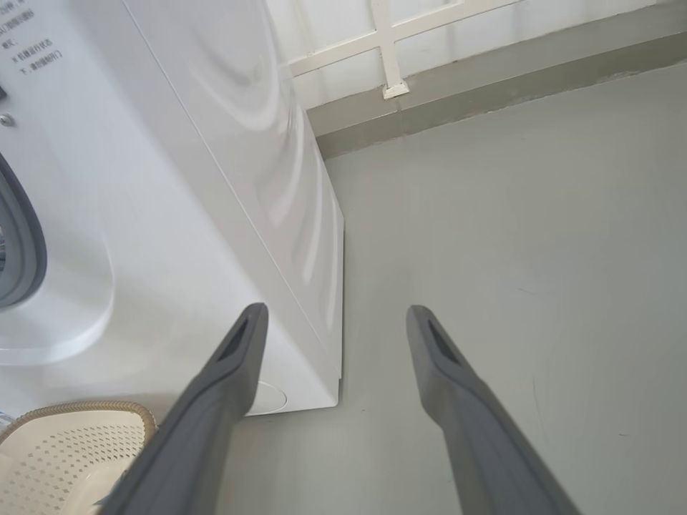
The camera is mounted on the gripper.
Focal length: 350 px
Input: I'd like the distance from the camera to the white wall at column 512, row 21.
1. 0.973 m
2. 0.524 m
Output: 1
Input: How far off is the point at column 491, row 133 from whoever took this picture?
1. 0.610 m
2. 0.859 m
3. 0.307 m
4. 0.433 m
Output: 2
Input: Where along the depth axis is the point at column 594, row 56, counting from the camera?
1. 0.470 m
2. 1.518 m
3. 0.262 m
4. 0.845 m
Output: 4
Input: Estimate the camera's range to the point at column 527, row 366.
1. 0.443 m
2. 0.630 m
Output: 1
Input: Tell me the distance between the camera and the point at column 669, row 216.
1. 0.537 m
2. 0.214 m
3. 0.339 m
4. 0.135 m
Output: 1
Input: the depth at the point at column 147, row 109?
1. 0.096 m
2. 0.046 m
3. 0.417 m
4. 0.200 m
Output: 4
